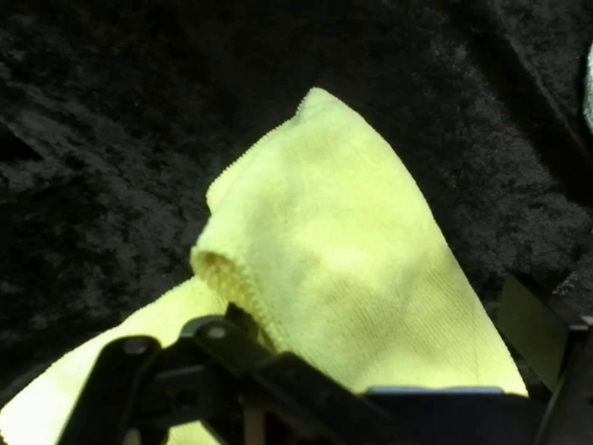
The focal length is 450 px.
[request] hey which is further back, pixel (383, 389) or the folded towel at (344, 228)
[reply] The folded towel at (344, 228).
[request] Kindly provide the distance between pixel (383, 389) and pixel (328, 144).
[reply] 97 millimetres.
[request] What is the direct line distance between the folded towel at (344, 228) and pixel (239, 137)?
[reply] 68 millimetres.
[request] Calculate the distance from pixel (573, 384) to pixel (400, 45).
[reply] 161 millimetres.
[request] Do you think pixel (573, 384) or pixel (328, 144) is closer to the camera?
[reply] Pixel (573, 384).
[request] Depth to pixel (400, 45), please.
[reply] 204 millimetres.
